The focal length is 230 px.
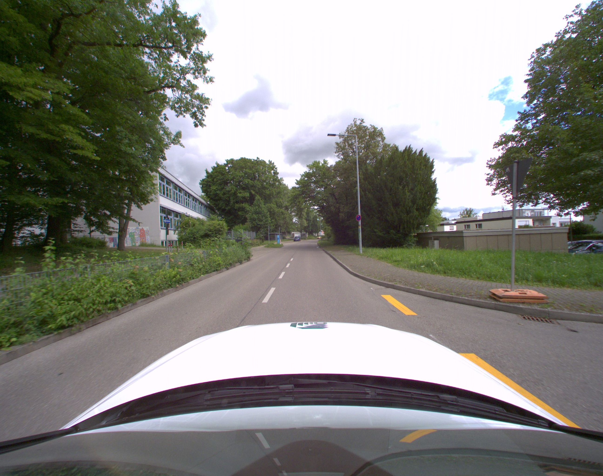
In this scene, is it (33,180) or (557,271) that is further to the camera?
(33,180)

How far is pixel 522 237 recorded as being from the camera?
13.6 m

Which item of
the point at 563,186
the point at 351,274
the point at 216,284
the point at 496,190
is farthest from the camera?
the point at 496,190

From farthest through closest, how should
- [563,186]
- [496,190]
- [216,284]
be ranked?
[496,190] → [563,186] → [216,284]

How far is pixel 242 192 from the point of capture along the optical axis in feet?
160

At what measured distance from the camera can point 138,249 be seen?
20882mm

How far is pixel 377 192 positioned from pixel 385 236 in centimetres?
354

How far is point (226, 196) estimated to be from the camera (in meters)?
50.0

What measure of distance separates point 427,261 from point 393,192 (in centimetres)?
931

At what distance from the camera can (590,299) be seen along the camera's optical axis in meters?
4.84

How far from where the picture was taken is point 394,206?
61.5ft

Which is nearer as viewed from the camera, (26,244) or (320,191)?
(26,244)

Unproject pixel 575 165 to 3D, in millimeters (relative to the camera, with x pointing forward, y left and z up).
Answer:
(9234, -11055, 2875)

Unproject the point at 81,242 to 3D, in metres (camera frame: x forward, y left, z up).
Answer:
(17.12, 17.01, -0.41)

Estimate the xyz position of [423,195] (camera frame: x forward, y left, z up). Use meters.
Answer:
(16.39, -8.55, 2.95)

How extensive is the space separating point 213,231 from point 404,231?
20.5 meters

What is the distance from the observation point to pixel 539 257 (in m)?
8.03

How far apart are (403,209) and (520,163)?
12.1 metres

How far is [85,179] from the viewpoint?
31.1 feet

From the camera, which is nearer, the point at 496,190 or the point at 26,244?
the point at 26,244

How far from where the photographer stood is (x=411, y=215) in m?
16.6

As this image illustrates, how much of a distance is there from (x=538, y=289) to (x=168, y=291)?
9.62 metres

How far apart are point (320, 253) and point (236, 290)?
13.6m
